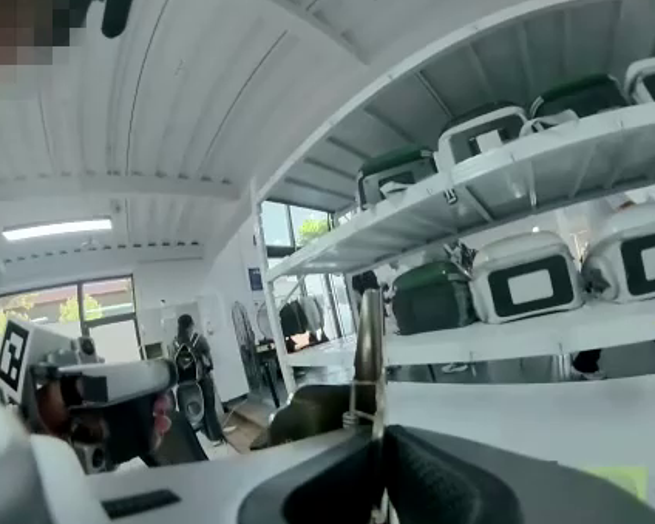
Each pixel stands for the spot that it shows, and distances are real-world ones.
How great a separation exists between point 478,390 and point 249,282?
4.35 m

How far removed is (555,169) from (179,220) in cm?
399.5

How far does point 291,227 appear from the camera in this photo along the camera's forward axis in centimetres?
571.7

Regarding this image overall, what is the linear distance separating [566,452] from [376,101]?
127.9 cm

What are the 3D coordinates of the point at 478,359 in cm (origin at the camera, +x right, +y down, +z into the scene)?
(34.6, 22.0, 43.2)

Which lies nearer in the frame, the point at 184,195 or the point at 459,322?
the point at 459,322

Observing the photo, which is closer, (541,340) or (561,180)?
(541,340)

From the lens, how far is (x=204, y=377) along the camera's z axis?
7.879 feet

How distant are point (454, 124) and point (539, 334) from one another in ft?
2.22

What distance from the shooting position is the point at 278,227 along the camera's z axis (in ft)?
17.95

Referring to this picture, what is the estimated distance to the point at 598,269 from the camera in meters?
0.37

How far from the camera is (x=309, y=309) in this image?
490.7cm

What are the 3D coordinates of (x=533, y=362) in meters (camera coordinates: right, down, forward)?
(2.070, 0.957, 1.617)

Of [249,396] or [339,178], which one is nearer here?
[339,178]

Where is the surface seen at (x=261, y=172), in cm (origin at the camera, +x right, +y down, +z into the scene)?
(-69.6, -93.6, 248.0)

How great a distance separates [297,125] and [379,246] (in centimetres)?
153.2

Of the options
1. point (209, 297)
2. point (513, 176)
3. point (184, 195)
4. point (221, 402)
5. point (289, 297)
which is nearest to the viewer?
point (513, 176)

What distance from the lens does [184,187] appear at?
249.1 cm

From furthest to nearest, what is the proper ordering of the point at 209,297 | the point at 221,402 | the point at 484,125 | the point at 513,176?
the point at 209,297, the point at 221,402, the point at 484,125, the point at 513,176

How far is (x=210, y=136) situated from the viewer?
207.9 centimetres

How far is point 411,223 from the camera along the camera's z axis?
843 mm

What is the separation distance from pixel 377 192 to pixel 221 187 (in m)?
2.50

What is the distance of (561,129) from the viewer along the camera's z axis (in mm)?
315
